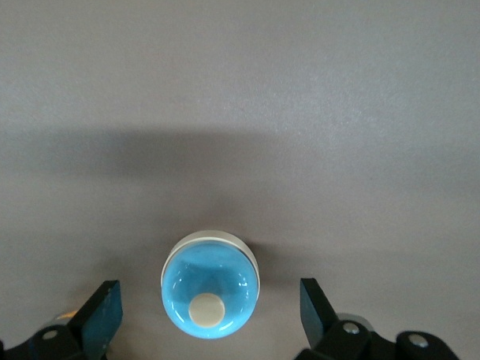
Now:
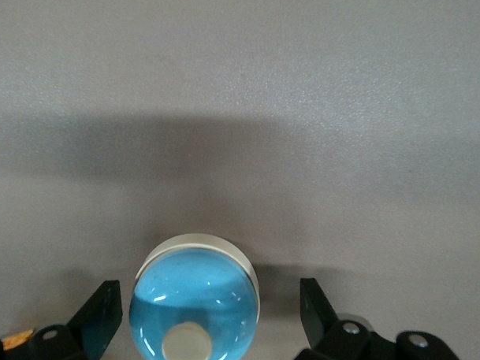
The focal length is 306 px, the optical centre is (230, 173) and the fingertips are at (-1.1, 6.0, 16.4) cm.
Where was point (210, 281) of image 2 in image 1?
[222, 264]
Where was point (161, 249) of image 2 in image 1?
[183, 242]
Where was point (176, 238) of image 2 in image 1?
[193, 233]
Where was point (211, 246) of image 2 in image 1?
[222, 239]
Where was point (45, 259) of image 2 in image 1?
[78, 245]
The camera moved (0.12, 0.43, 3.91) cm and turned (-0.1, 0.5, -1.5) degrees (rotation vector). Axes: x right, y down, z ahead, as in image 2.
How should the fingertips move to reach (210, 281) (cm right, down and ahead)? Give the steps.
Same point in image 1: (222, 264)
Lens distortion: small
Corrected for the turn = (222, 264) rotated by (0.1, -0.5, 1.5) degrees = (217, 263)
Parallax in y = 263 − 281 = -18 px
Pixels from centre = 263 − 173 = 90 px
Depth = (focal length × move down − pixels from centre × move ahead) ÷ parallax = (306 × 0.43 − 90 × 3.91) ÷ (-18) = (131.58 − 351.9) ÷ (-18) = -220.32 ÷ (-18) = 12.2 cm
Right of the camera = (x − centre x) × depth ÷ focal length = (210 − 230) × 12.2 ÷ 306 = -0.8 cm
Down from the camera = (y − centre y) × depth ÷ focal length = (281 − 173) × 12.2 ÷ 306 = 4.3 cm
From the fingertips = (right, down, depth) − fingertips = (-0.8, 4.3, 12.2) − (-1.1, 6.0, 16.4) = (0.3, -1.7, -4.2) cm
Would the fingertips close on that exact spot? no
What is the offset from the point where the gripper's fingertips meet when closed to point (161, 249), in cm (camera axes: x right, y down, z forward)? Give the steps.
Same point in image 1: (183, 242)
Lens distortion: small
Corrected for the turn = (183, 242) rotated by (0.1, -0.5, 1.5) degrees = (178, 240)
Parallax in x = 178 − 161 = 17 px
Pixels from centre = 178 − 230 = -52 px
Depth = (focal length × move right − pixels from centre × move ahead) ÷ parallax = (306 × 0.12 − (-52) × 3.91) ÷ 17 = (36.72 − (-203.32)) ÷ 17 = 240.04 ÷ 17 = 14.1 cm
Right of the camera = (x − centre x) × depth ÷ focal length = (161 − 230) × 14.1 ÷ 306 = -3.2 cm
Down from the camera = (y − centre y) × depth ÷ focal length = (249 − 173) × 14.1 ÷ 306 = 3.5 cm
From the fingertips = (right, down, depth) − fingertips = (-3.2, 3.5, 14.1) − (-1.1, 6.0, 16.4) = (-2.1, -2.5, -2.3) cm
Would the fingertips close on that exact spot? no
